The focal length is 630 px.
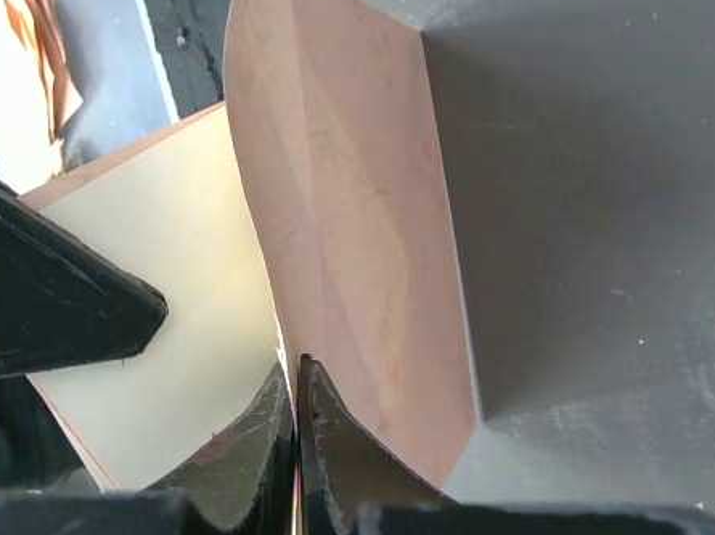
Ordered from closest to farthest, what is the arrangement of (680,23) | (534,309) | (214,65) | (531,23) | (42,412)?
1. (680,23)
2. (531,23)
3. (534,309)
4. (214,65)
5. (42,412)

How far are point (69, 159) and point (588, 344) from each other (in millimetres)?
496

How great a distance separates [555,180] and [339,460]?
153mm

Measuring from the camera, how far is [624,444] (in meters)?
0.218

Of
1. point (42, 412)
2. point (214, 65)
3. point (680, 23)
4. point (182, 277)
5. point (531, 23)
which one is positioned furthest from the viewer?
point (42, 412)

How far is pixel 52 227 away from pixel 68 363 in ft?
0.087

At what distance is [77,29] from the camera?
48.8 centimetres

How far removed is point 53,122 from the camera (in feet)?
1.795

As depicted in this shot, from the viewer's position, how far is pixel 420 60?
0.240 metres

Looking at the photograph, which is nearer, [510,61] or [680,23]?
[680,23]

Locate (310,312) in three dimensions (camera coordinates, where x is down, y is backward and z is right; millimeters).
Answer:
(11, -151, -11)

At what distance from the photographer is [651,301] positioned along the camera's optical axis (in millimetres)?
201

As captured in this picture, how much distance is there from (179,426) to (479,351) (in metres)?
0.150

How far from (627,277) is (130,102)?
1.200ft

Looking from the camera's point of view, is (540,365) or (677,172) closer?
(677,172)

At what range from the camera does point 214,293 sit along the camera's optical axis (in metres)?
0.138

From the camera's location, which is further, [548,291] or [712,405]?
[548,291]

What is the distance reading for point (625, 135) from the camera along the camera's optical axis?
19.6 centimetres

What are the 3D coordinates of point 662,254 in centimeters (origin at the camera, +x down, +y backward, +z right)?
(-0.4, -19.5, 9.2)

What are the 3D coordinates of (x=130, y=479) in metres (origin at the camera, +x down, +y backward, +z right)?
(0.047, -0.133, -0.050)

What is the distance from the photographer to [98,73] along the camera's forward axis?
0.475 meters

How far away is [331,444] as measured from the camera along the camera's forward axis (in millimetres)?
99

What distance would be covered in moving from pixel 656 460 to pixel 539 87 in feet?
0.422
